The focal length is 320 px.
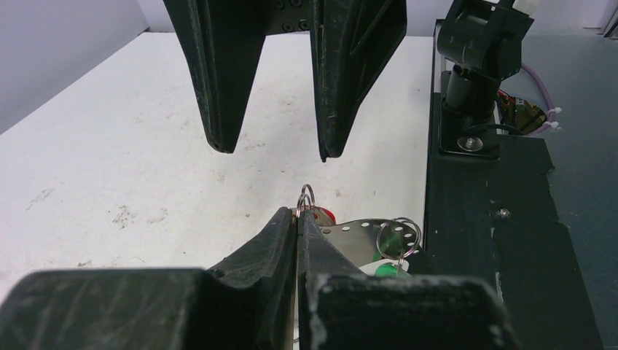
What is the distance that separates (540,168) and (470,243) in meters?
0.146

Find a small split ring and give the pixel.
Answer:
[306, 197]

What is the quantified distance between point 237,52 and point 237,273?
4.46 inches

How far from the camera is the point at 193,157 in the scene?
0.450 m

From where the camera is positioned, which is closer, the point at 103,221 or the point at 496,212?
the point at 496,212

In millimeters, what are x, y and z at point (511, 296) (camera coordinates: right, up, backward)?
(181, -104, -276)

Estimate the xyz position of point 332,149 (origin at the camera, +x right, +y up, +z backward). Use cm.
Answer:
(1.0, 1.2, -12.7)

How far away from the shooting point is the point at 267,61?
62.2cm

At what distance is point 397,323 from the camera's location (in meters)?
0.030

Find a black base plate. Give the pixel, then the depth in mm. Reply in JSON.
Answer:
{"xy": [495, 240], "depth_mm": 314}

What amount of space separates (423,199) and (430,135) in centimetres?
11.5

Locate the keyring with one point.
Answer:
(390, 240)

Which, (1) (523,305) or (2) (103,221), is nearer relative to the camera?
(1) (523,305)

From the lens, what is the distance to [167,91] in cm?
58.6

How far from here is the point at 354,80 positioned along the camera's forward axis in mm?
132

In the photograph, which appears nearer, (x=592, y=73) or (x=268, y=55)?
(x=592, y=73)

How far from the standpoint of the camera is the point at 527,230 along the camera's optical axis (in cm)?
31.7

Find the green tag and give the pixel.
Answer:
[386,268]

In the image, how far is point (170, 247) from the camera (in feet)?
1.144

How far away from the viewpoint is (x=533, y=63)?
520 mm

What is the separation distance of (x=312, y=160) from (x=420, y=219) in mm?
157
